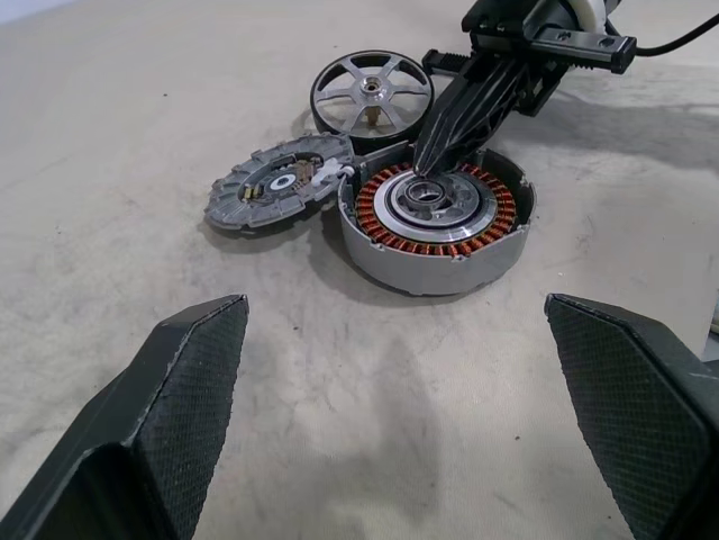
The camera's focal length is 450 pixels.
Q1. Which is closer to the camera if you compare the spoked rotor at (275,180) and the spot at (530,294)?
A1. Going with the spot at (530,294).

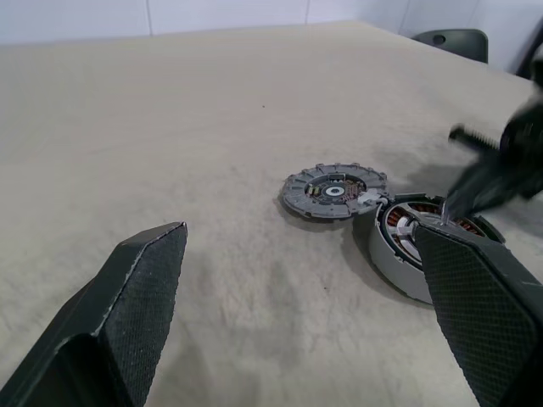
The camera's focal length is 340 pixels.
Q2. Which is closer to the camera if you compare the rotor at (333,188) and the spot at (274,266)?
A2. Going with the spot at (274,266).

